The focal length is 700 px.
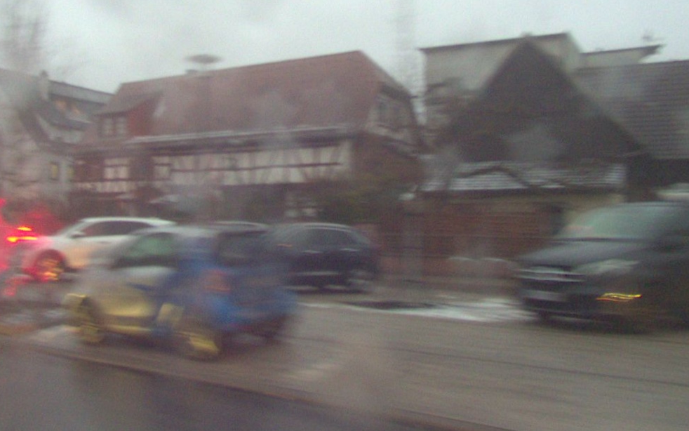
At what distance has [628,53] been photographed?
43.6 meters

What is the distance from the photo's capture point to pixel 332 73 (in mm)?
36515

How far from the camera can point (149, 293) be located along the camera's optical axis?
26.6ft

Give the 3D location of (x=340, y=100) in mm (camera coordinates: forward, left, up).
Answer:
(34361, 298, 5405)

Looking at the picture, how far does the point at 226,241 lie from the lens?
7.97 meters

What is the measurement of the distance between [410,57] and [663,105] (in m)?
27.4

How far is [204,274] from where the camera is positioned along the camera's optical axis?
25.5 feet

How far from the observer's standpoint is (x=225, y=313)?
7.60 metres

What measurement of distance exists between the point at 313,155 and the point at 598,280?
956 inches

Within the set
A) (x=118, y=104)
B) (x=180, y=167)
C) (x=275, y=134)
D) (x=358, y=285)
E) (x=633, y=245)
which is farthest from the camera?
(x=118, y=104)

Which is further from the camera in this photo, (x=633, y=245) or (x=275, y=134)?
(x=275, y=134)

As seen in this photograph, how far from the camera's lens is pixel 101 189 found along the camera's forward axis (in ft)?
129

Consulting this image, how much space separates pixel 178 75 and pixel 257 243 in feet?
118

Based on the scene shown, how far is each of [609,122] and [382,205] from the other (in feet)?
33.0

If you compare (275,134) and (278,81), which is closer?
(275,134)

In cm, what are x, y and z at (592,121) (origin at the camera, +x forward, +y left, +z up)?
(2876, -939, 355)

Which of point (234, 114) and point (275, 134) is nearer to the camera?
point (275, 134)

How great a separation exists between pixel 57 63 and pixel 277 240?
5768 mm

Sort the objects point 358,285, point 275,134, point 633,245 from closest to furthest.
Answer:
point 633,245, point 358,285, point 275,134

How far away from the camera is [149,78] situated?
1711 inches

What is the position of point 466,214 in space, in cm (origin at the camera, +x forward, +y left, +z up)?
(2329, -381, 4)

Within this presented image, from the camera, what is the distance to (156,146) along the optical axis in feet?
121

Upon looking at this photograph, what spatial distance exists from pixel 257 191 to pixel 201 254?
2017 cm
